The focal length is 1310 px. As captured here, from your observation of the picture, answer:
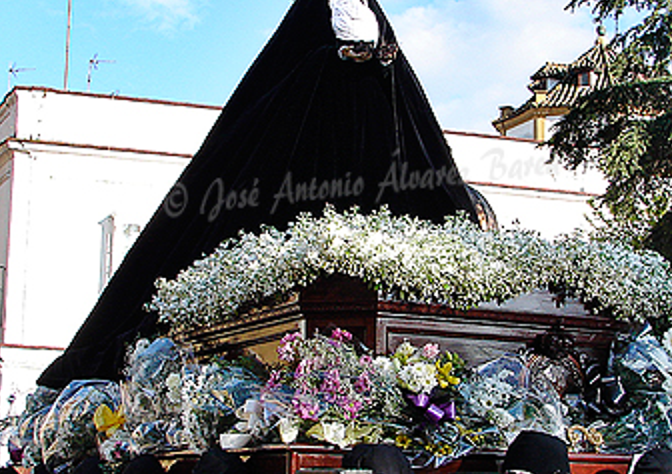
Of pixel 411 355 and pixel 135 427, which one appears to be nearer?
pixel 411 355

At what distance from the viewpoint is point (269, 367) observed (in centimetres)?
563

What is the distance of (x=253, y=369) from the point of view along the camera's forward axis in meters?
5.72

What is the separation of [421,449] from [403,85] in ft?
9.54

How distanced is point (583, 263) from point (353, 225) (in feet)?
3.76

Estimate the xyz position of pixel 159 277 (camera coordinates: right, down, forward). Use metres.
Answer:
(-0.95, 0.22, 7.05)

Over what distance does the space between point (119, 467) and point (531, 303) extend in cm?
201

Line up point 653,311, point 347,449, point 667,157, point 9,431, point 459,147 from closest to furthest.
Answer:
point 347,449 → point 653,311 → point 9,431 → point 667,157 → point 459,147

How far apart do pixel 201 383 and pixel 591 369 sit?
1.77 m

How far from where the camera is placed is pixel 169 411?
5.88 metres

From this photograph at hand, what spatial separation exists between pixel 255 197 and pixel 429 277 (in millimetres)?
1602

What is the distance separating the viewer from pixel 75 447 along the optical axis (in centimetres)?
676

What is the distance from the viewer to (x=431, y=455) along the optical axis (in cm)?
480

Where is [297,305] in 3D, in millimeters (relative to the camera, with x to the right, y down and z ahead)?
(-165, 289, 5542)

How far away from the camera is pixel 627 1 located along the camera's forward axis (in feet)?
38.6

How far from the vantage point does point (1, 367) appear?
70.3ft

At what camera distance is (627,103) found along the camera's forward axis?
478 inches

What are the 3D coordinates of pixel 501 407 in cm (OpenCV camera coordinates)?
(65, 66, 508)

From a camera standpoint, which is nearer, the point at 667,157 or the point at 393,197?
the point at 393,197

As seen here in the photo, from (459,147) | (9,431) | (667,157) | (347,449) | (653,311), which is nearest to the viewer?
(347,449)

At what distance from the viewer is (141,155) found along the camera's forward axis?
21540 mm

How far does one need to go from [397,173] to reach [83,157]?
1537 centimetres

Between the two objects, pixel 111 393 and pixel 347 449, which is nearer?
pixel 347 449
